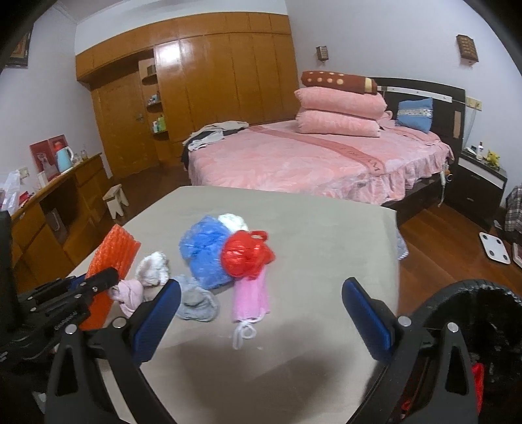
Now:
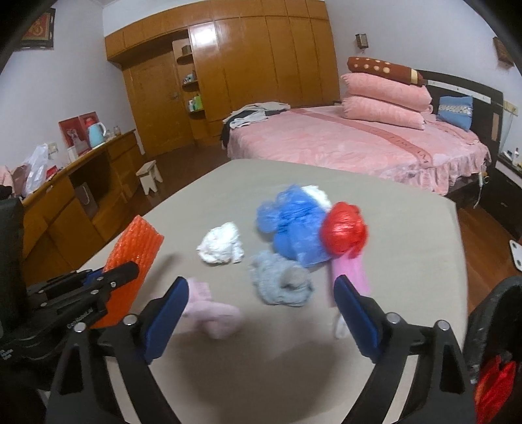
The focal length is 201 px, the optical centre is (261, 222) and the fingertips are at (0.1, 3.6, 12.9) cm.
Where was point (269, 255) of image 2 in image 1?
[183, 278]
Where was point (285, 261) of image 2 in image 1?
[193, 283]
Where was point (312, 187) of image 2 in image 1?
[229, 215]
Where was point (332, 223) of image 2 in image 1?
[226, 251]
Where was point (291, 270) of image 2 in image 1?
[188, 291]
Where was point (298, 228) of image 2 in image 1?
[204, 255]
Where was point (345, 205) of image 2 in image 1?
[242, 234]
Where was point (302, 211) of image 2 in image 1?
[210, 240]
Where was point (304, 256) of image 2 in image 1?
[204, 280]
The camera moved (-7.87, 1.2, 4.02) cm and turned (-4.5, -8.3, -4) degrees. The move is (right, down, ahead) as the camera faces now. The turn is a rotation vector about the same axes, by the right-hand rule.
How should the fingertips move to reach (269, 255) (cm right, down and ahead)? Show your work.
Same point in image 1: (183, 278)
Lens distortion: too large to triangulate
Depth ≈ 21.9 cm
Right of the camera = (x − centre x) × depth ÷ focal length = (269 − 261) × 21.9 ÷ 201 = 0.9 cm
Down from the camera = (y − centre y) × depth ÷ focal length = (255 − 222) × 21.9 ÷ 201 = 3.6 cm
Offset = (right, down, depth) − fingertips = (0.9, 3.6, 21.9) − (0.1, 3.6, 12.9) = (0.8, 0.0, 9.0) cm
If I closed now, would that point be between the fingertips? no
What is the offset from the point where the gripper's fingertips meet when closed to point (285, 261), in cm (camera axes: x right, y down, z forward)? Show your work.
Same point in image 1: (193, 283)
Lens distortion: too large to triangulate
Depth ≈ 18.7 cm
Right of the camera = (x − centre x) × depth ÷ focal length = (285 − 261) × 18.7 ÷ 201 = 2.2 cm
Down from the camera = (y − centre y) × depth ÷ focal length = (261 − 222) × 18.7 ÷ 201 = 3.6 cm
Offset = (right, down, depth) − fingertips = (2.2, 3.6, 18.7) − (0.1, 3.6, 12.9) = (2.1, 0.0, 5.8) cm
If I closed now, would that point be between the fingertips? no
